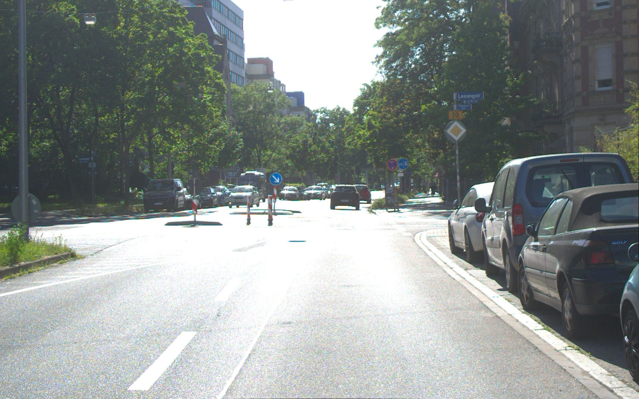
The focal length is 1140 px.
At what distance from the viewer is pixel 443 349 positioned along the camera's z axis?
10490 mm

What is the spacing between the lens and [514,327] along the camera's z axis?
1208 centimetres

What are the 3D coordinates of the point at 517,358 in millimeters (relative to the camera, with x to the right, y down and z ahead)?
(1745, 1420, 9960)

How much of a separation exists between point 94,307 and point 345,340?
4.04 meters

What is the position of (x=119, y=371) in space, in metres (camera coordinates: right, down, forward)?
(-1.58, 1.40, 9.12)

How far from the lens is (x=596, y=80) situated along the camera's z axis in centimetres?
5118

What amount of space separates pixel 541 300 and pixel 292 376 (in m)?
4.79

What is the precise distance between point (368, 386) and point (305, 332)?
304 cm

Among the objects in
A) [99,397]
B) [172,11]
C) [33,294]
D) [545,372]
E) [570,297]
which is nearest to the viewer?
[99,397]

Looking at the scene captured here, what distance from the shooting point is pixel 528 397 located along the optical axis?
27.1 ft

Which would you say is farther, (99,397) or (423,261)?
(423,261)

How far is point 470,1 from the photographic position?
229 ft

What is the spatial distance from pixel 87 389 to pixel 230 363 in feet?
5.44

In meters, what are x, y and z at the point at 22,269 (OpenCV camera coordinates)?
(-4.65, 1.16, 18.00)

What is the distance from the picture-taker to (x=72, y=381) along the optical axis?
8.63 m

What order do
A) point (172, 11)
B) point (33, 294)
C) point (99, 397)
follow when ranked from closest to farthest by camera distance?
point (99, 397)
point (33, 294)
point (172, 11)

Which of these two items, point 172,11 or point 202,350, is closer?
point 202,350

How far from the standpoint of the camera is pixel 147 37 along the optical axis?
216ft

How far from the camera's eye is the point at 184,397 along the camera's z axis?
829 centimetres

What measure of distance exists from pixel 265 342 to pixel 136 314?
6.73 ft

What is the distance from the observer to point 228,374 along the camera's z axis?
30.0 feet

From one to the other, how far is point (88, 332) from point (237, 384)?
3182mm

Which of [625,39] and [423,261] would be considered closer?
[423,261]
